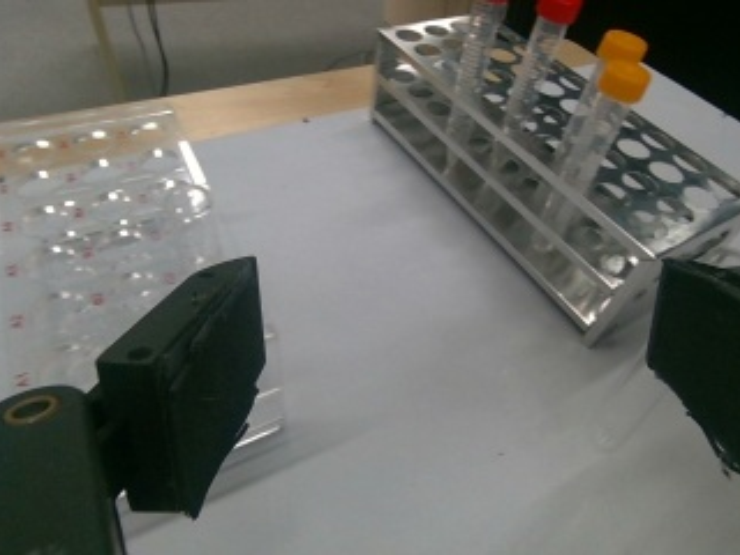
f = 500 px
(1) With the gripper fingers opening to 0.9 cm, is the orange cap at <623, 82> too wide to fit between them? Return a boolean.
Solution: True
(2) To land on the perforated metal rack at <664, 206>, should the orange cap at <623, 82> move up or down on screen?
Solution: Down
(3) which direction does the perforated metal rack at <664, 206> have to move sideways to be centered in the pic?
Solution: Left
